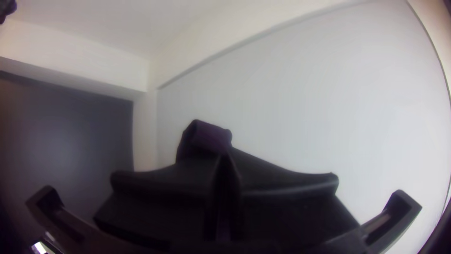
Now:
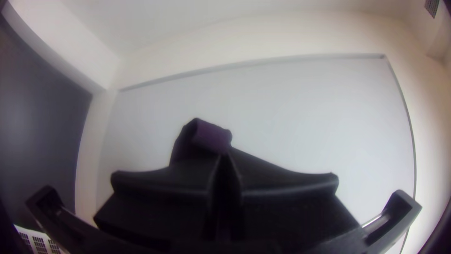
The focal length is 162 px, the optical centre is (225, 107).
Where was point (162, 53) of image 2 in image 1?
[189, 41]
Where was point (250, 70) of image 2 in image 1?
[280, 33]
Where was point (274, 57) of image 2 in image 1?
[299, 15]
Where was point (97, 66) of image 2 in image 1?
[128, 74]
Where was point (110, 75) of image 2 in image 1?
[144, 78]
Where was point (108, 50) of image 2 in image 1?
[134, 56]
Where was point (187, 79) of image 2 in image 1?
[222, 57]
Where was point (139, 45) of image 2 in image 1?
[163, 41]
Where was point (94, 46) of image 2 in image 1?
[119, 58]
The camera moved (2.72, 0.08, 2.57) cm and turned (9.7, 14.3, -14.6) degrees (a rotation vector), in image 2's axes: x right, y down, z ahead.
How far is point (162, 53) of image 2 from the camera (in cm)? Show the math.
Same point in image 1: (189, 41)
Lens distortion: too large to triangulate
Depth by eye ~ 104.5 cm
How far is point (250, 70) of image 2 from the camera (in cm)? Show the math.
Same point in image 1: (280, 33)
Lens distortion: too large to triangulate
Depth by eye ~ 74.5 cm
